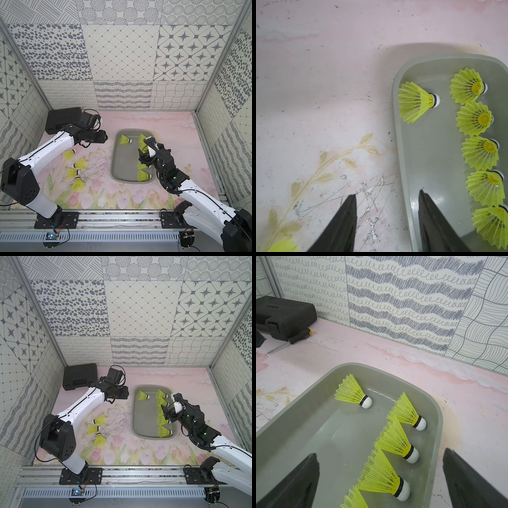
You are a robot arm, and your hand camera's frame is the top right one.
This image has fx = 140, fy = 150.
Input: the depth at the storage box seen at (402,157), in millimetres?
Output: 200 mm
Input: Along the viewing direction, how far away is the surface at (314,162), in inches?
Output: 9.1 in
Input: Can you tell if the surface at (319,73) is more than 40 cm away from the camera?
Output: no
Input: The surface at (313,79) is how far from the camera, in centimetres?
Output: 23.9 cm
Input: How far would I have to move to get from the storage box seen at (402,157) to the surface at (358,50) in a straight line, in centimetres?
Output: 19.4 cm
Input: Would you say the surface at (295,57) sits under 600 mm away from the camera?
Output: yes
